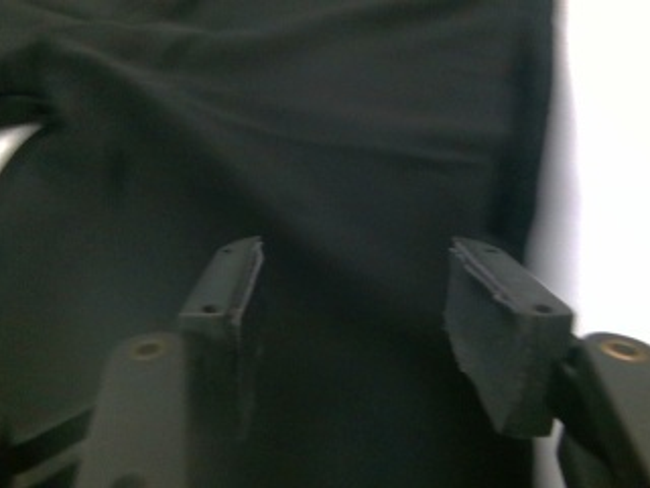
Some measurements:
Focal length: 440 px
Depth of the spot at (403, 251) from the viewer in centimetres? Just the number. 13.0
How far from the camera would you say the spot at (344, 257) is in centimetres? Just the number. 12.8
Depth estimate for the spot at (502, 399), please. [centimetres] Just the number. 7.3
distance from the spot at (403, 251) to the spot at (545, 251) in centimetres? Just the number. 4.5
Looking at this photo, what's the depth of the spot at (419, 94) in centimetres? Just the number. 17.3
